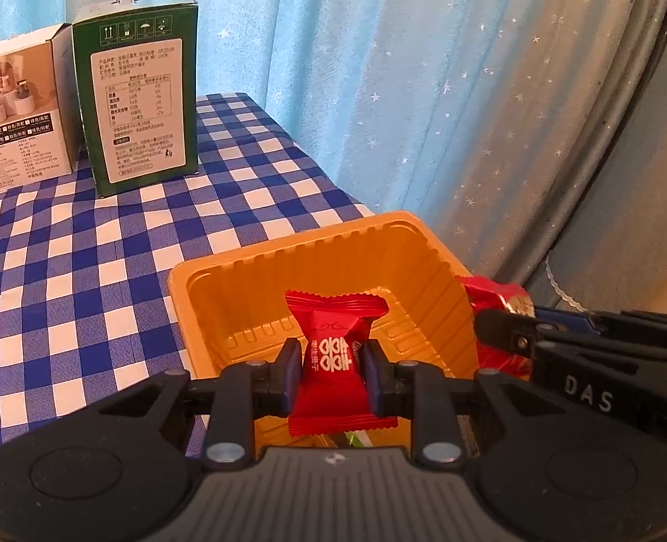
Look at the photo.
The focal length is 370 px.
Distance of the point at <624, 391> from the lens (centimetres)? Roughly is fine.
7
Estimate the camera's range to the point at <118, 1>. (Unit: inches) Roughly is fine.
12
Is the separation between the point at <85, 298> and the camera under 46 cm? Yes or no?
yes
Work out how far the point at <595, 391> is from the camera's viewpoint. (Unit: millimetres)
83
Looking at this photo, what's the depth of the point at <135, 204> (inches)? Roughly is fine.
14
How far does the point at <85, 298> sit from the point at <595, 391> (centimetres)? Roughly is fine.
35
